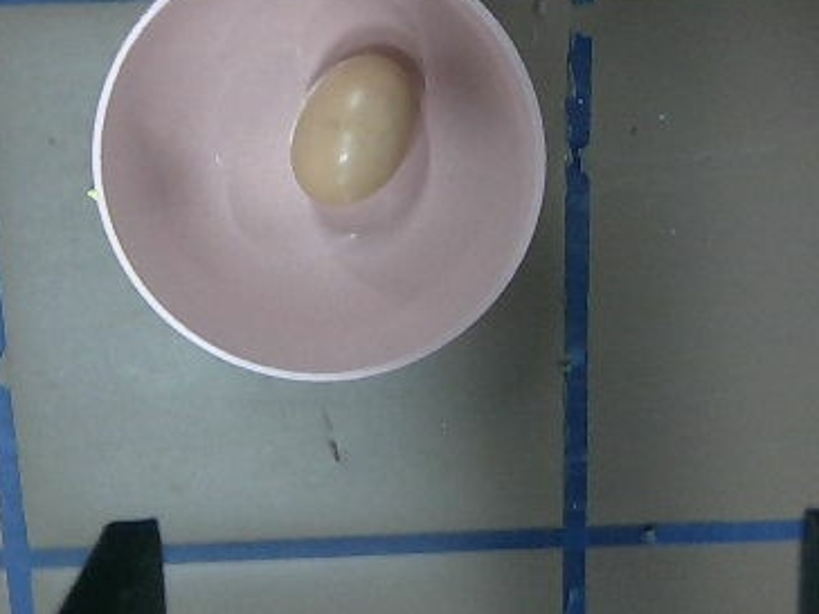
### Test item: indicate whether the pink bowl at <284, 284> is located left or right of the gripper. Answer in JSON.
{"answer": "left"}

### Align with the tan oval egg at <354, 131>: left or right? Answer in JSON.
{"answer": "left"}

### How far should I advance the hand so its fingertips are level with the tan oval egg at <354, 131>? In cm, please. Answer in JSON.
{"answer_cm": 22.2}

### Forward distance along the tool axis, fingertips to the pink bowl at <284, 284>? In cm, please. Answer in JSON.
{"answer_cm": 23.1}

